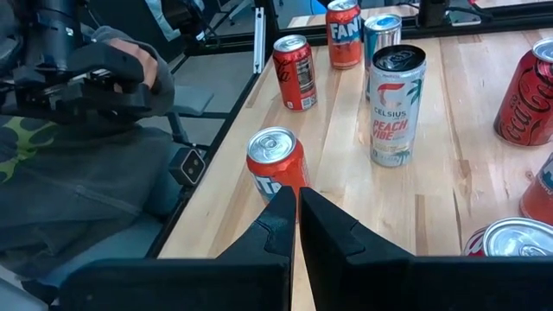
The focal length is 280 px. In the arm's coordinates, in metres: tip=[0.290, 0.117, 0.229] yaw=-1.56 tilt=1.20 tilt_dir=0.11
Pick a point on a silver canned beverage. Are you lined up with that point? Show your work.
Silver canned beverage: pixel (398, 68)
Spot straight below the gripper: below the image
Offset right in the image ≈ 0.103 m
Offset up in the image ≈ 0.209 m
Image right, in the arm's axes = (cos(yaw), sin(yaw)) = (cos(-1.56), sin(-1.56)) = (0.011, -1.000)
Image up, in the arm's axes = (-sin(yaw), cos(yaw)) = (1.000, 0.011)
Move = offset right × image right + offset up × image up = 0.103 × (0.011, -1.000) + 0.209 × (1.000, 0.011) = (0.210, -0.101) m
Goal = tip + move = (0.290, 0.117) + (0.210, -0.101) = (0.500, 0.016) m
Length of the move = √(0.210² + (-0.101)²) = 0.233 m
Lined up (within 0.02 m)? 0.233 ≥ 0.02, so no
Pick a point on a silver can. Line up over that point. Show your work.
Silver can: pixel (383, 25)
Spot straight below the gripper: below the image
Offset right in the image ≈ 0.129 m
Offset up in the image ≈ 0.362 m
Image right, in the arm's axes = (cos(yaw), sin(yaw)) = (cos(-1.56), sin(-1.56)) = (0.011, -1.000)
Image up, in the arm's axes = (-sin(yaw), cos(yaw)) = (1.000, 0.011)
Move = offset right × image right + offset up × image up = 0.129 × (0.011, -1.000) + 0.362 × (1.000, 0.011) = (0.363, -0.125) m
Goal = tip + move = (0.290, 0.117) + (0.363, -0.125) = (0.653, -0.008) m
Length of the move = √(0.363² + (-0.125)²) = 0.384 m
Lined up to begin with (within 0.02 m)? 0.384 ≥ 0.02, so no
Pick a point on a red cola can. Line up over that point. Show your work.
Red cola can: pixel (523, 124)
Spot straight below the gripper: below the image
Offset right in the image ≈ 0.257 m
Offset up in the image ≈ 0.211 m
Image right, in the arm's axes = (cos(yaw), sin(yaw)) = (cos(-1.56), sin(-1.56)) = (0.011, -1.000)
Image up, in the arm's axes = (-sin(yaw), cos(yaw)) = (1.000, 0.011)
Move = offset right × image right + offset up × image up = 0.257 × (0.011, -1.000) + 0.211 × (1.000, 0.011) = (0.214, -0.255) m
Goal = tip + move = (0.290, 0.117) + (0.214, -0.255) = (0.504, -0.138) m
Length of the move = √(0.214² + (-0.255)²) = 0.333 m
Lined up to begin with (within 0.02 m)? 0.333 ≥ 0.02, so no
